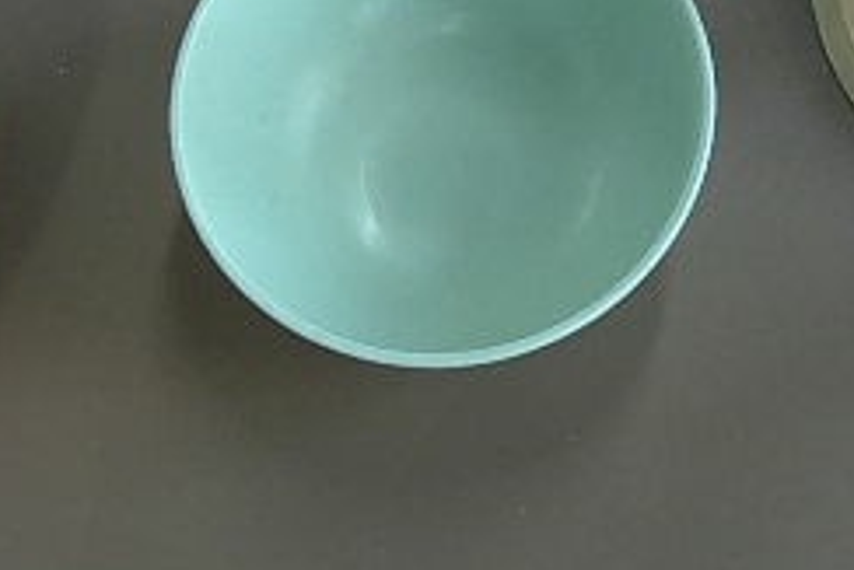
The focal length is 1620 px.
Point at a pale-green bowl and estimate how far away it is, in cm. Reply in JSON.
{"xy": [442, 110], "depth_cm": 44.6}
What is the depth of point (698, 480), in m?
0.421
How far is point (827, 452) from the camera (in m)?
0.421
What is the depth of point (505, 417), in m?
0.428
